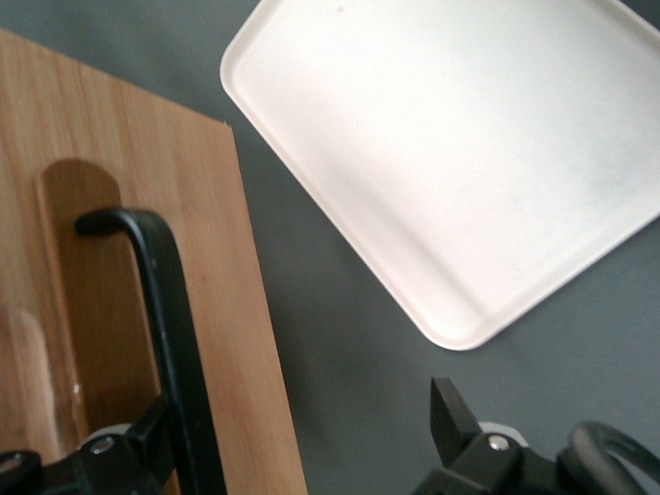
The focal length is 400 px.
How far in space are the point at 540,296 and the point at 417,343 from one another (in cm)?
11.0

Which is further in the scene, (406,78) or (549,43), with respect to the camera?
(406,78)

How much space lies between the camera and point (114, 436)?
4.03 inches

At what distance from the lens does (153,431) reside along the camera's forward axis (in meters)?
0.11

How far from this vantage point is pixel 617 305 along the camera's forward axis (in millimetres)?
293

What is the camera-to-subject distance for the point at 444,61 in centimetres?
33.3

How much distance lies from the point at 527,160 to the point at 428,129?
0.08 meters

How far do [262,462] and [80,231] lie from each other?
0.472ft

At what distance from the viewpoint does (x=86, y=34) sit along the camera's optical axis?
1.680ft

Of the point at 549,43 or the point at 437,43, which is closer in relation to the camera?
the point at 549,43

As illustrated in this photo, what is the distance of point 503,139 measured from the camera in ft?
1.04

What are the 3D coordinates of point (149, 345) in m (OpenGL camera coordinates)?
(-0.075, -0.039, -0.159)

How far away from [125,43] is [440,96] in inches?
15.66

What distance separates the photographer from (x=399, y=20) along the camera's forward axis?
0.35m

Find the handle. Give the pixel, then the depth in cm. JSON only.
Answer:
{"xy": [170, 308], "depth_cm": 12.3}

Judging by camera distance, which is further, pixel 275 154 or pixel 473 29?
pixel 275 154

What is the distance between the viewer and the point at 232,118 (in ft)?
1.40

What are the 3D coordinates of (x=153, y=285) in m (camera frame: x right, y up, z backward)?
(-0.056, -0.011, -0.121)
